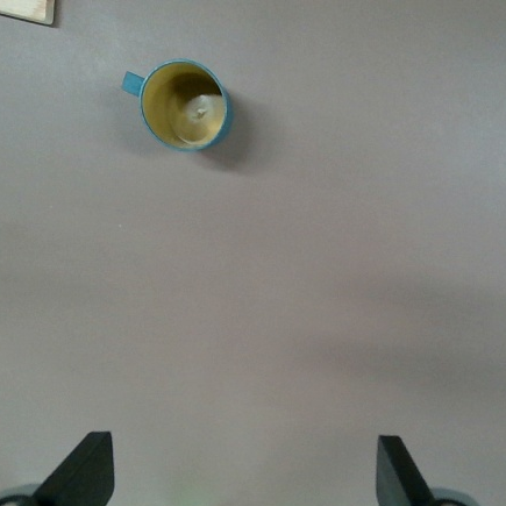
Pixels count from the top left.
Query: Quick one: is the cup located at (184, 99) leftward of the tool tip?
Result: Yes
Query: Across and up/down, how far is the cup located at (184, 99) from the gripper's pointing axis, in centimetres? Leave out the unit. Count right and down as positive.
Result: -9.2, -22.3
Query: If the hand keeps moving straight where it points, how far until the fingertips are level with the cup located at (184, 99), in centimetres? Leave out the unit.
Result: 36.9
